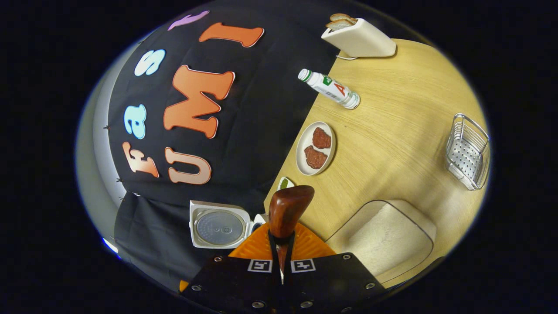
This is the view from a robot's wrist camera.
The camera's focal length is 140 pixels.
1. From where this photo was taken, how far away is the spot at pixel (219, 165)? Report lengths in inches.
approximately 29.1 in
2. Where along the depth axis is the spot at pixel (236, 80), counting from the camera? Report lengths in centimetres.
approximately 48.5 cm
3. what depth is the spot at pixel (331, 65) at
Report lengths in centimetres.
approximately 51.2 cm
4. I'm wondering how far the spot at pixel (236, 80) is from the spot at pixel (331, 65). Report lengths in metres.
approximately 0.466 m
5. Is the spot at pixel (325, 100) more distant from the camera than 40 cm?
yes
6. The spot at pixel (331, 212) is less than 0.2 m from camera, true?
no
